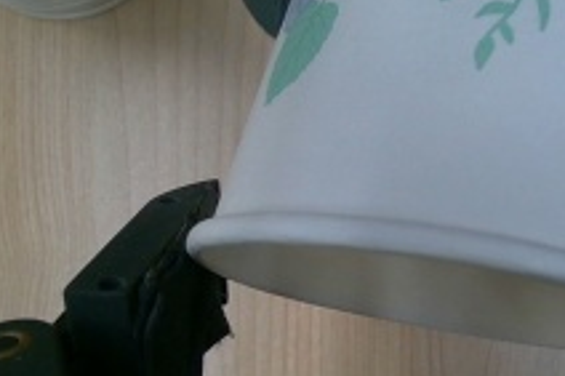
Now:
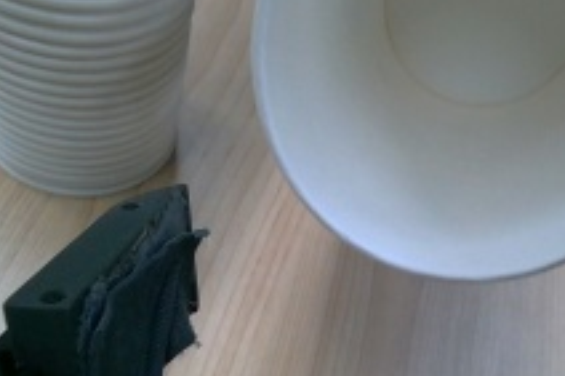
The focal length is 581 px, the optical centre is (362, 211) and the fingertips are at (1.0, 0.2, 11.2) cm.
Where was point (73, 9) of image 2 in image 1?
out of view
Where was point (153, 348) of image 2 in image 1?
[195, 336]
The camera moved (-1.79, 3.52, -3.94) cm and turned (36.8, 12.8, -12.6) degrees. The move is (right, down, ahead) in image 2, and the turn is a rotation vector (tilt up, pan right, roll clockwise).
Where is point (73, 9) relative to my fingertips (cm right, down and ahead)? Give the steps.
Same point in image 1: out of view, so can't triangulate
Depth ≈ 14.7 cm
Right of the camera = (x - centre x) · depth / focal length = (73 - 362) · 14.7 / 581 = -7.3 cm
Down from the camera = (y - centre y) · depth / focal length = (9 - 211) · 14.7 / 581 = -5.1 cm
From the fingertips = (right, down, depth) - fingertips = (-7.3, -5.1, 14.7) - (1.0, 0.2, 11.2) = (-8.3, -5.3, 3.5) cm
Between the fingers? no
